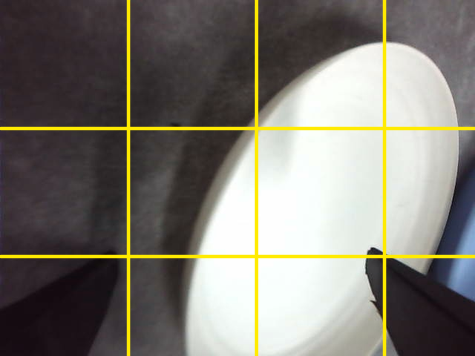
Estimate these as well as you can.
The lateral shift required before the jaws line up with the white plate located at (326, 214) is 4.8 centimeters to the right.
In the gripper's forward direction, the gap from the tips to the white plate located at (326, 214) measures 7.2 centimeters.
